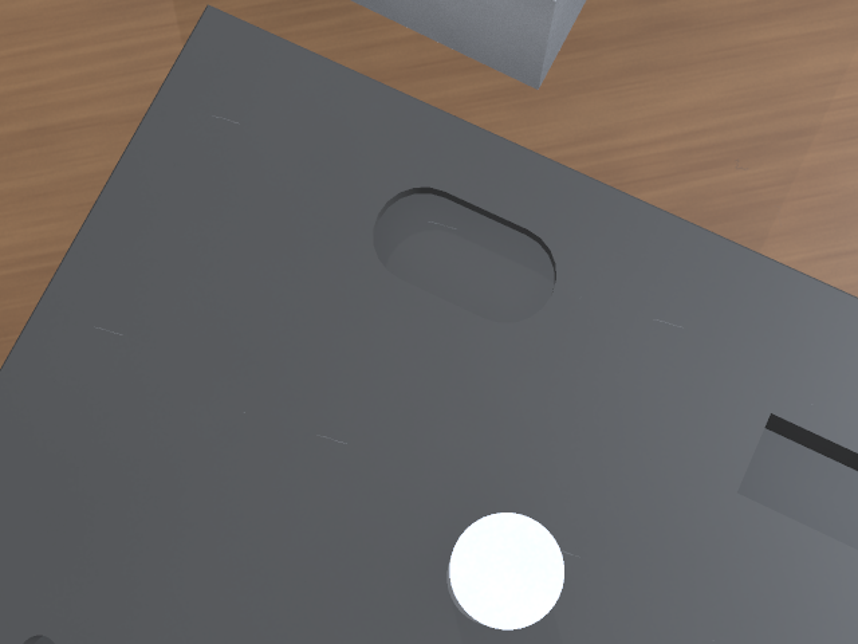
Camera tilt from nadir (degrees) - 13°
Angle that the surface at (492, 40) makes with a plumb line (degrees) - 0°
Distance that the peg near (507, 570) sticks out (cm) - 4 cm
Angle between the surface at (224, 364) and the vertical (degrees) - 90°
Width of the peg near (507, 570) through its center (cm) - 2 cm
